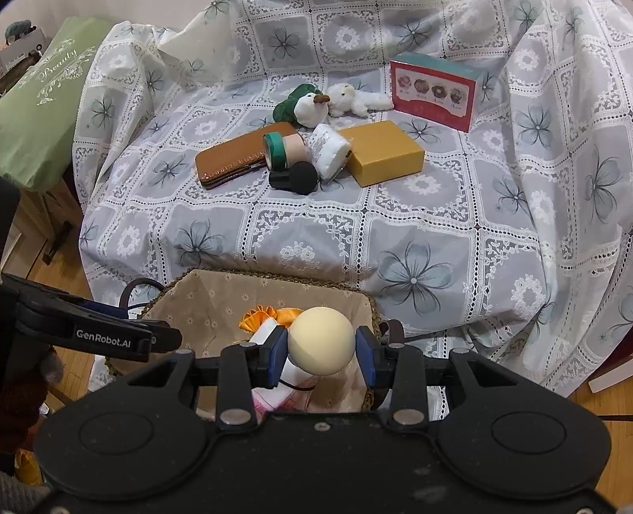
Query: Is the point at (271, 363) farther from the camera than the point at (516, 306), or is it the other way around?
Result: The point at (516, 306) is farther.
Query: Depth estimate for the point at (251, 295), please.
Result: Maybe 0.340 meters.
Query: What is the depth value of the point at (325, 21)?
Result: The point at (325, 21) sits about 0.412 meters away.
